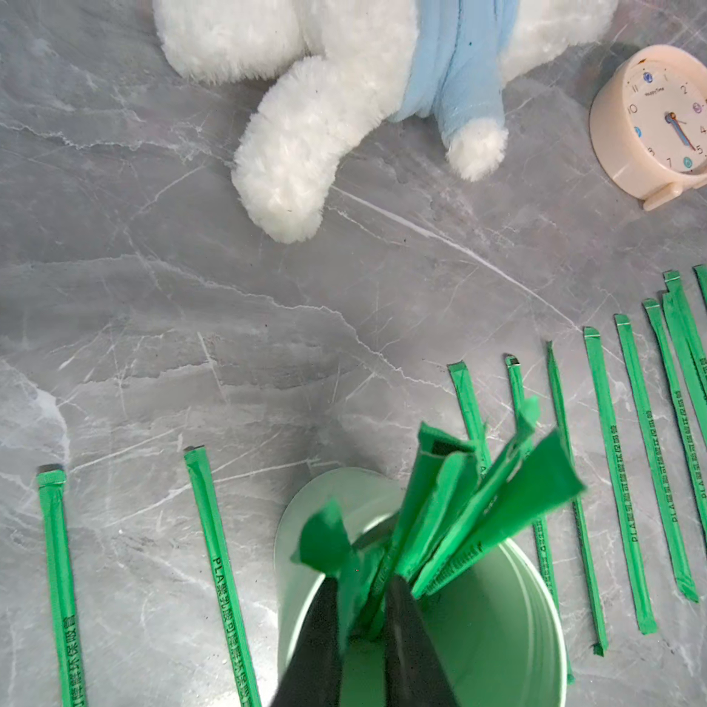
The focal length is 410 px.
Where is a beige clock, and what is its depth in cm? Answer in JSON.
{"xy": [662, 122], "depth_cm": 37.2}
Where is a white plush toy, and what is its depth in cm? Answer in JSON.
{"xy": [383, 59], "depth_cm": 25.0}
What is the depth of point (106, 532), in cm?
25.2
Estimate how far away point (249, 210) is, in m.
0.270
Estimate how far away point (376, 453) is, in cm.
29.7
